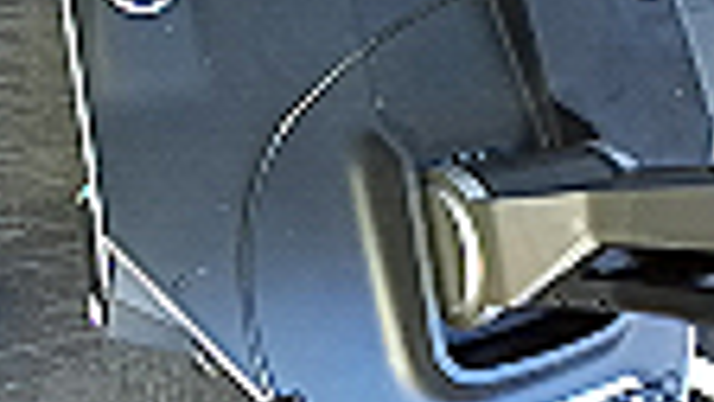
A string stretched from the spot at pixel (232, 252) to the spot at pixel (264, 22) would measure 190 mm.
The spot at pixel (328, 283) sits 449 mm from the camera.
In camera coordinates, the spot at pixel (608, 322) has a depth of 515 mm.
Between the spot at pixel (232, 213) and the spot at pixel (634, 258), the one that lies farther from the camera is the spot at pixel (232, 213).
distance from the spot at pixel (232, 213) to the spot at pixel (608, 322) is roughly 347 mm
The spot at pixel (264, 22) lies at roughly 468 mm from the camera.
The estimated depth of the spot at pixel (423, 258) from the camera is 441 mm.
